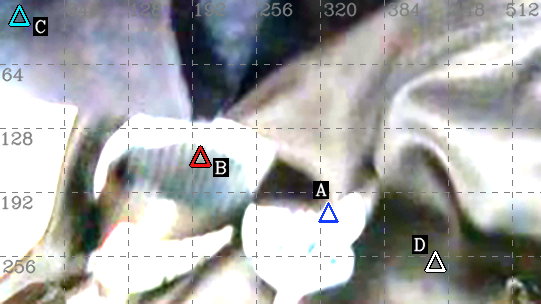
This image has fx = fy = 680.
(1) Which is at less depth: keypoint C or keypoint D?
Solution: keypoint C
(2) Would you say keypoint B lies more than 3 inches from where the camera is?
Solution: yes
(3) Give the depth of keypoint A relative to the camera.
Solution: roughly 6.3 inches
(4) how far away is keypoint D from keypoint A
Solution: roughly 1.1 inches
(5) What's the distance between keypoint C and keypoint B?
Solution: roughly 2.6 inches
